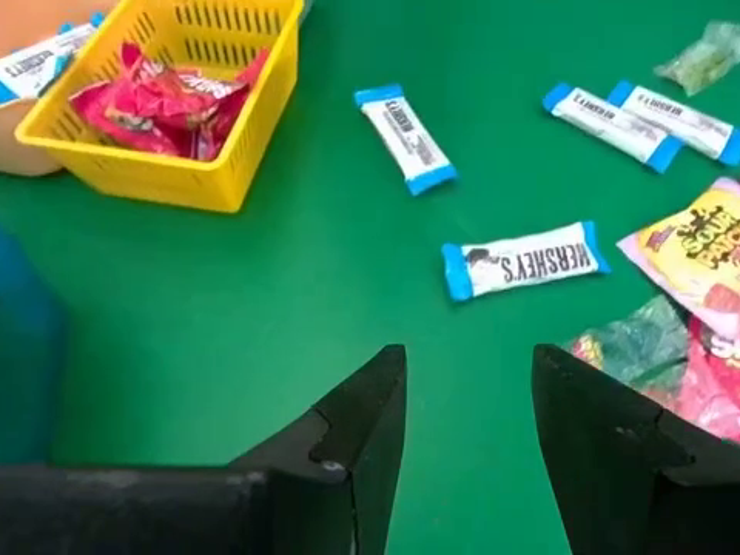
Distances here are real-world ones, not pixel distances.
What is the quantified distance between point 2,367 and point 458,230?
228 millimetres

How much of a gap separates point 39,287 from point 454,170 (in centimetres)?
23.1

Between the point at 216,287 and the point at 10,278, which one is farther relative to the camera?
the point at 216,287

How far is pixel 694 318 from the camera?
9.95 inches

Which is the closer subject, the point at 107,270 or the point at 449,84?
the point at 107,270

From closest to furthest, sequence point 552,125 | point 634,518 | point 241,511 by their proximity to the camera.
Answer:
point 241,511
point 634,518
point 552,125

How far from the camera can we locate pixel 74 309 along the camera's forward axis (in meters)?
0.280

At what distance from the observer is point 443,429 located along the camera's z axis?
0.237 meters

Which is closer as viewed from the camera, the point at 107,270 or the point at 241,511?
the point at 241,511

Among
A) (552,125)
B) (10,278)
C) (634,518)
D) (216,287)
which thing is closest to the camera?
(634,518)

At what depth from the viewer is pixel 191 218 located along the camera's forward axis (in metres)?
0.307

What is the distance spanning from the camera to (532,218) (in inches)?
11.71

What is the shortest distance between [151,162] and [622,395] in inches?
9.69

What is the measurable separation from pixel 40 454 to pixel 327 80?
28.5 cm

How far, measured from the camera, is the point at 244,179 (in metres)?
0.302

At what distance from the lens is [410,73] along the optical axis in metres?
0.368

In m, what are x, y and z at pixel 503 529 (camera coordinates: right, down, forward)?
(0.059, 0.111, 0.213)

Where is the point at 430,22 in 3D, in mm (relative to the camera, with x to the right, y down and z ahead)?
(50, -205, 399)

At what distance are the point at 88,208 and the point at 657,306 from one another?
334mm

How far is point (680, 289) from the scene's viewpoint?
0.850 feet

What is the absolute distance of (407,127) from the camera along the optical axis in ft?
1.074

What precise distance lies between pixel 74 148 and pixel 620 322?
0.295 m

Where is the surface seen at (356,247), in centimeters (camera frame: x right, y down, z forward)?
(-0.7, -1.7, 29.2)
